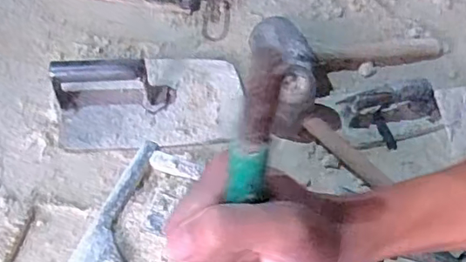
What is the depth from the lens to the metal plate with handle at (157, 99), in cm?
66.9
